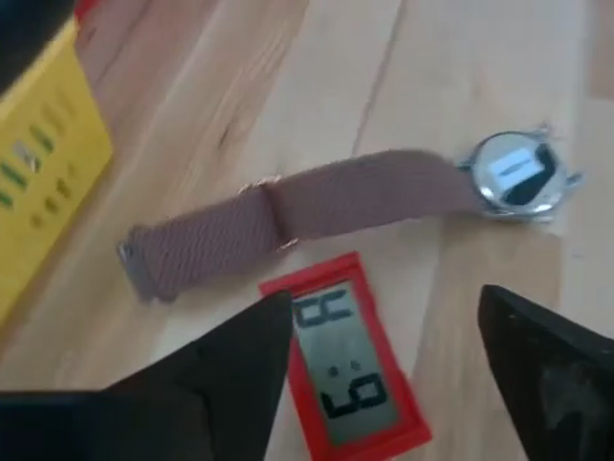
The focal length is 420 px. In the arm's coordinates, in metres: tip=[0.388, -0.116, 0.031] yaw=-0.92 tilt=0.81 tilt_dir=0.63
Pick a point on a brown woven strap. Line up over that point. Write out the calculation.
Brown woven strap: pixel (299, 219)
Going straight down, the gripper lands at: (381, 334)
Offset right in the image: about -0.028 m
Offset up in the image: about 0.036 m
Image right, in the arm's axes = (cos(yaw), sin(yaw)) = (cos(-0.92), sin(-0.92)) = (0.606, -0.796)
Image up, in the arm's axes = (-sin(yaw), cos(yaw)) = (0.796, 0.606)
Move = offset right * image right + offset up * image up = -0.028 * (0.606, -0.796) + 0.036 * (0.796, 0.606) = (0.012, 0.044) m
New position = tip + move = (0.388, -0.116) + (0.012, 0.044) = (0.400, -0.072) m
Length of the move = sqrt(0.012^2 + 0.044^2) = 0.046 m
Lined up to begin with (within 0.02 m)? 0.046 >= 0.02, so no
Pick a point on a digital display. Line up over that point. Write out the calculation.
Digital display: pixel (347, 359)
Going straight down, the gripper lands at: (381, 334)
Offset right in the image: about -0.011 m
Offset up in the image: about -0.008 m
Image right, in the arm's axes = (cos(yaw), sin(yaw)) = (cos(-0.92), sin(-0.92)) = (0.606, -0.796)
Image up, in the arm's axes = (-sin(yaw), cos(yaw)) = (0.796, 0.606)
Move = offset right * image right + offset up * image up = -0.011 * (0.606, -0.796) + (-0.008) * (0.796, 0.606) = (-0.013, 0.004) m
New position = tip + move = (0.388, -0.116) + (-0.013, 0.004) = (0.375, -0.112) m
Length of the move = sqrt((-0.013)^2 + 0.004^2) = 0.014 m
Lined up to begin with (within 0.02 m)? 0.014 < 0.02, so yes
